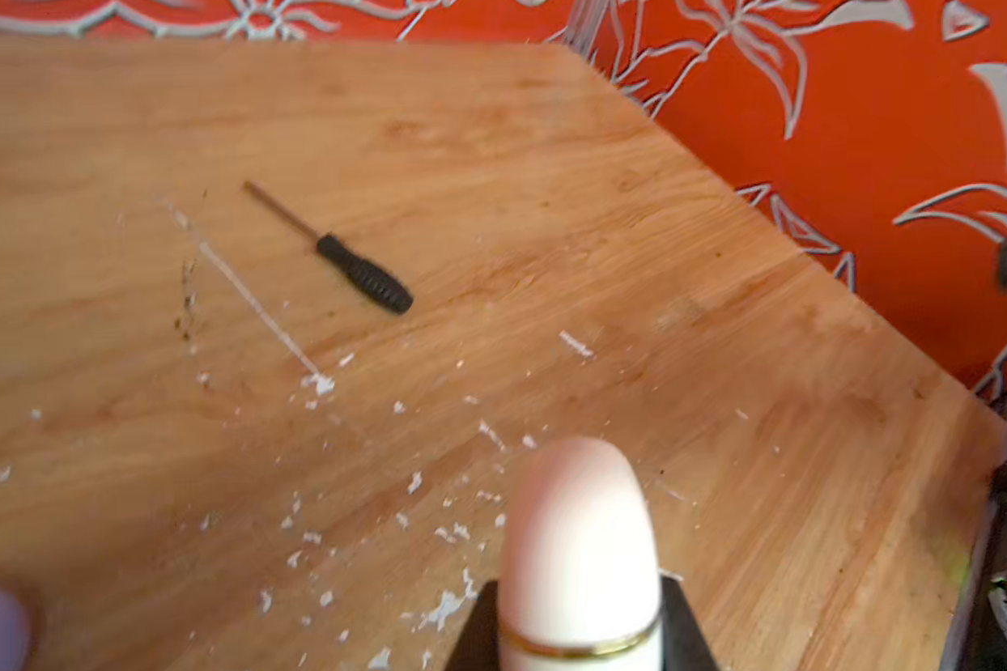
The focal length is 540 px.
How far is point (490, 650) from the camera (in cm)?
7.6
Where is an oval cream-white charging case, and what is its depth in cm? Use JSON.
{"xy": [580, 641], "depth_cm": 6.4}
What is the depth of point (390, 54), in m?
0.596
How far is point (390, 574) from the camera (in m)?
0.261
